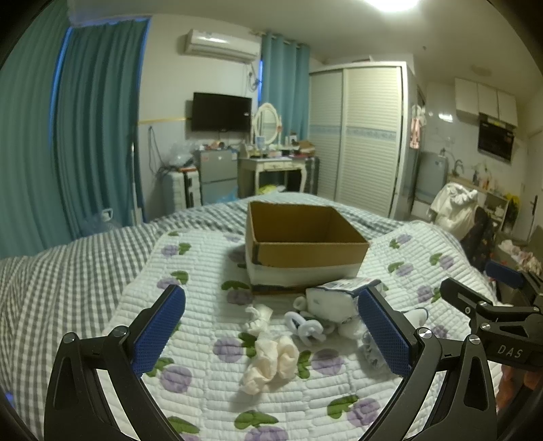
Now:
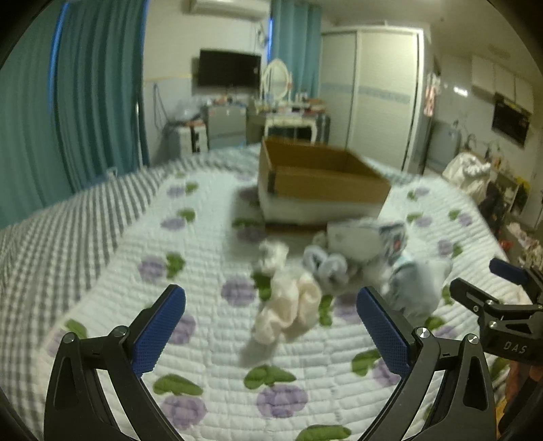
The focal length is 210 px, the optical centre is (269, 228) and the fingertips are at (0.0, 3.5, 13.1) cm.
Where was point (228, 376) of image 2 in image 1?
[221, 418]
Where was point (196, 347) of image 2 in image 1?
[193, 395]
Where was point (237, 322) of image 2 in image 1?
[227, 376]
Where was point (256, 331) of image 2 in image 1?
[243, 384]
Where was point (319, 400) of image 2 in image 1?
[298, 438]
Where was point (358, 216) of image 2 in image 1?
[336, 278]
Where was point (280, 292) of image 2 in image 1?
[262, 353]
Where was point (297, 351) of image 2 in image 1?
[279, 399]
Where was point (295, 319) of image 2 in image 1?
[275, 375]
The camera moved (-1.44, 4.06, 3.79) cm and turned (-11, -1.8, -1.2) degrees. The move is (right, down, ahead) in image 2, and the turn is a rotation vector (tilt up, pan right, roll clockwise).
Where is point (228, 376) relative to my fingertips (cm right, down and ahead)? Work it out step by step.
Same point in image 1: (221, 418)
Lens distortion: too large to triangulate
Depth by eye ≈ 16.9 cm
Right of the camera ≈ -4.1 cm
Down from the camera ≈ 14.8 cm
Offset = (right, down, depth) − fingertips = (-4.1, 14.8, 16.9) − (0.0, 3.5, 13.1) = (-4.1, 11.3, 3.8) cm
Would closing now pinch that exact spot? no
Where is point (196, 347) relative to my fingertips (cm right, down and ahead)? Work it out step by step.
Same point in image 1: (193, 395)
Lens distortion: too large to triangulate
Depth by eye ≈ 19.1 cm
Right of the camera ≈ -7.9 cm
Down from the camera ≈ 12.9 cm
Offset = (right, down, depth) − fingertips = (-7.9, 12.9, 19.1) − (0.0, 3.5, 13.1) = (-7.9, 9.4, 6.0) cm
Would closing now pinch that exact spot? no
